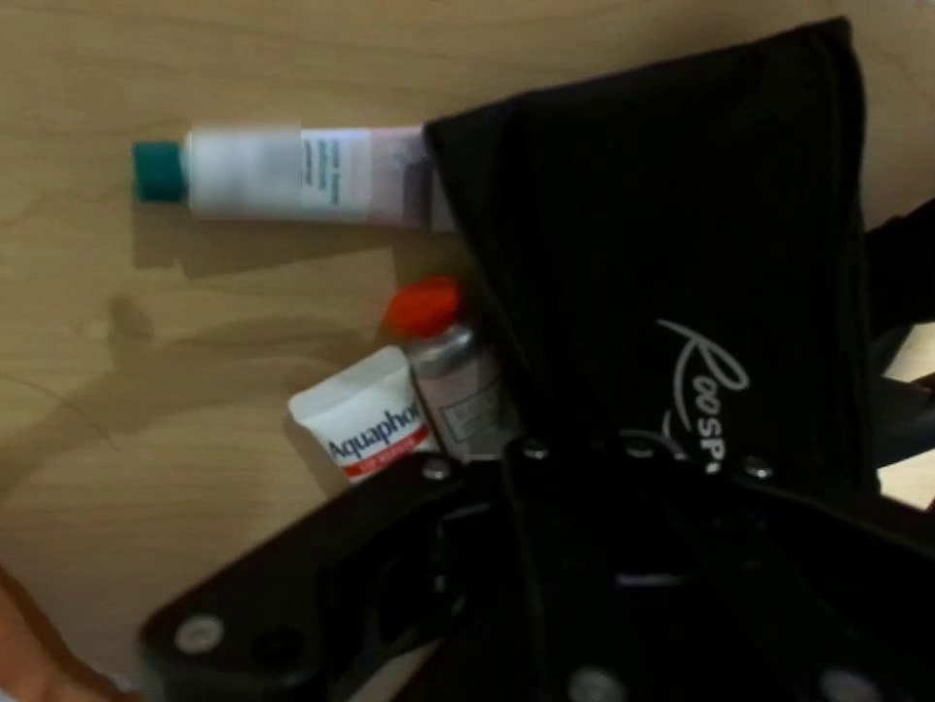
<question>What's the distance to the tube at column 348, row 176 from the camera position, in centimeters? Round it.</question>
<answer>Close to 15 cm.</answer>
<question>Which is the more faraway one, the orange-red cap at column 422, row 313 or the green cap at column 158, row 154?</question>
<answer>The orange-red cap is the more distant one.</answer>
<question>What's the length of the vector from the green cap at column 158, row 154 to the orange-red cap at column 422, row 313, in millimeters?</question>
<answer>Estimated: 65 mm.</answer>
